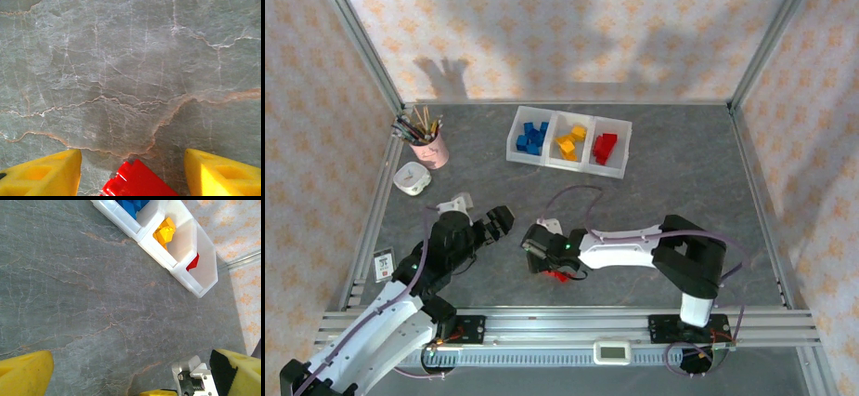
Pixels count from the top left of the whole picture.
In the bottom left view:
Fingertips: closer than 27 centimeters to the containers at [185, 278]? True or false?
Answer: False
